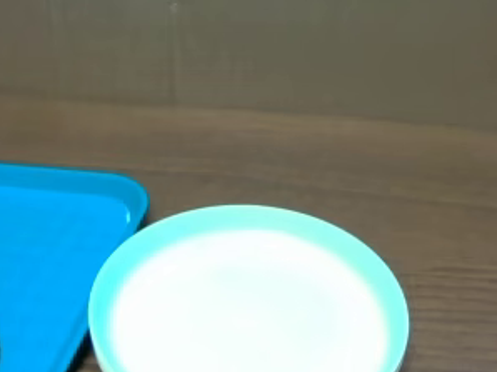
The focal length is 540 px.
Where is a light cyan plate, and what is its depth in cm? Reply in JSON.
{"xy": [199, 229], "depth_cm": 39.0}
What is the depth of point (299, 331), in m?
0.32
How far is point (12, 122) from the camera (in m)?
0.60
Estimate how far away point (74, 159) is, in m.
0.53
